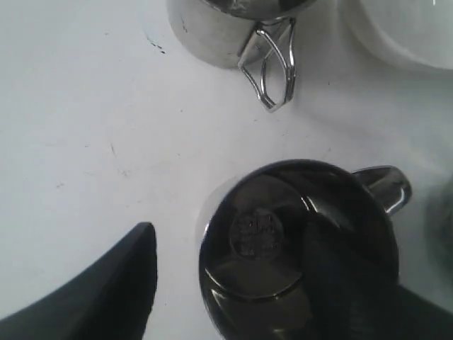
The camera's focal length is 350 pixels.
Please report the distance between the fingertips and the mug seen at (252, 221). Answer in mm. Just the number. Answer: 80
